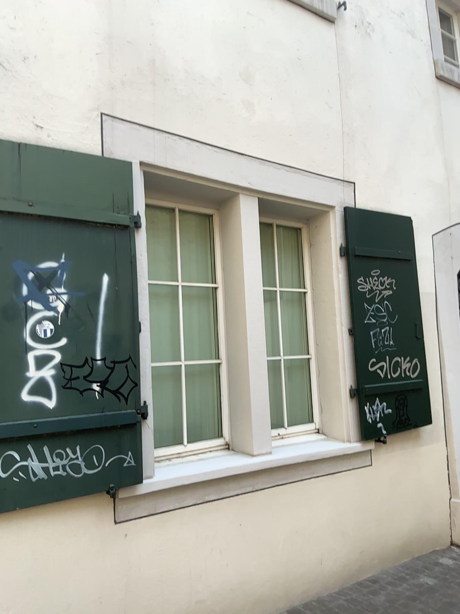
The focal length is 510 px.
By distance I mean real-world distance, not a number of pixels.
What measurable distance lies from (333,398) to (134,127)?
2278 mm

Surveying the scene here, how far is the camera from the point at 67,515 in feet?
7.76

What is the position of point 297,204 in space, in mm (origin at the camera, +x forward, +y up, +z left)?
(3598, 711, -465)

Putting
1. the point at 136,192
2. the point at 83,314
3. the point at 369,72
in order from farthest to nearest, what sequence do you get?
the point at 369,72, the point at 136,192, the point at 83,314

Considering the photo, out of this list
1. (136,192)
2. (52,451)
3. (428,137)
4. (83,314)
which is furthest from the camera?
(428,137)

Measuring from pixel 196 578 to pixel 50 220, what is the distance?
6.58 feet

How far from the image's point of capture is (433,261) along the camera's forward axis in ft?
14.1

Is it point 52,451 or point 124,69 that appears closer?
point 52,451

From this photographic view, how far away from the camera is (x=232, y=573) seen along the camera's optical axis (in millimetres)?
2885

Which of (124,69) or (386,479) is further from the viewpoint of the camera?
(386,479)

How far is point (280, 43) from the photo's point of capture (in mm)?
3559

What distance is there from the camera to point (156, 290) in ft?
10.2

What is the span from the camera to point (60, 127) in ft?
8.41

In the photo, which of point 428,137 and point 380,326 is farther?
point 428,137

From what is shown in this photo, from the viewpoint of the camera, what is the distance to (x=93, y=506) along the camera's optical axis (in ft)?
8.02

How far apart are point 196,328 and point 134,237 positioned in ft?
2.81

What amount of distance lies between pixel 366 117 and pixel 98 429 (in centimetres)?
314

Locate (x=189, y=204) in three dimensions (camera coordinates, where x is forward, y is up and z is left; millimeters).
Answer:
(3289, 650, 268)

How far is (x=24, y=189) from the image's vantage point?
2395mm

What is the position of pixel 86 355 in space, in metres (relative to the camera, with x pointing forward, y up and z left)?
(2.45, -0.24, 0.69)

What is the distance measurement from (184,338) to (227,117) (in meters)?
1.41

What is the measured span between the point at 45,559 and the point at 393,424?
8.60 feet

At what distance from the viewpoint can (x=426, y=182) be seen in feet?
14.6
